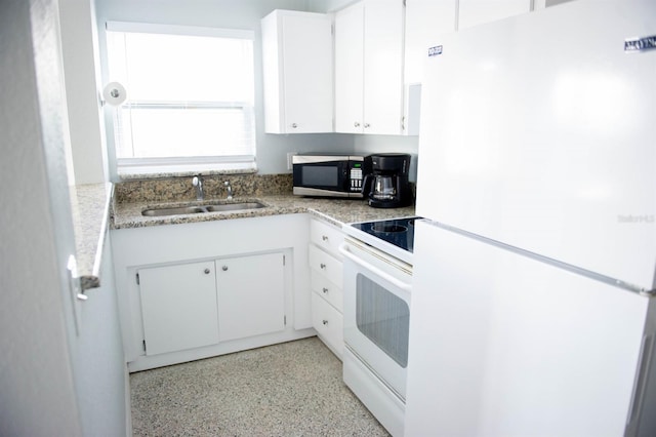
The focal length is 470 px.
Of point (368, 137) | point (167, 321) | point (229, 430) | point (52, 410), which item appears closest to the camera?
point (52, 410)

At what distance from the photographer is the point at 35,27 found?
658 mm

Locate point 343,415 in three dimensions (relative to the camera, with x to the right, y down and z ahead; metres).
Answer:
(0.08, 0.96, 2.27)

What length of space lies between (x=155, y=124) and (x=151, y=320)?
4.18 feet

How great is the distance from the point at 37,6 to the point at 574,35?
1006mm

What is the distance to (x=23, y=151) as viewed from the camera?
66cm

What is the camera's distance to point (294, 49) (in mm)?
2961

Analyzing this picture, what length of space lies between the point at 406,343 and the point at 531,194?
95 cm

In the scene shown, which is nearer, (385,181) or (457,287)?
(457,287)

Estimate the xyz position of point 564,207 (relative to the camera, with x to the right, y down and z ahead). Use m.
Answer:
(0.54, -0.02, 1.07)

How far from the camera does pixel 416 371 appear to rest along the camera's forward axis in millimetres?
1715

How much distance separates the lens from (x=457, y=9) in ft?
6.47

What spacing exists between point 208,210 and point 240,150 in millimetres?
507

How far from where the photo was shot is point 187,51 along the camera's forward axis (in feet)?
10.0

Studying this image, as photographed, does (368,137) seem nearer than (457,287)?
No

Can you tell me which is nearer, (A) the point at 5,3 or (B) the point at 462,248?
(A) the point at 5,3

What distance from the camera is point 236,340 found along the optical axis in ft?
9.41

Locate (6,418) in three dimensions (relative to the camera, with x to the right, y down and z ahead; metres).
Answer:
(-0.51, 0.32, 0.75)

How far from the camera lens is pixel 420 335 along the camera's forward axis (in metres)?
1.67

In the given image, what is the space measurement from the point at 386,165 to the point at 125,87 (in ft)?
5.44

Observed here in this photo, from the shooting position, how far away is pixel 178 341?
2.70 m

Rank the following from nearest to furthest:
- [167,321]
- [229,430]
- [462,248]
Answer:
[462,248] < [229,430] < [167,321]

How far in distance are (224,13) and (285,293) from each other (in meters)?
1.87
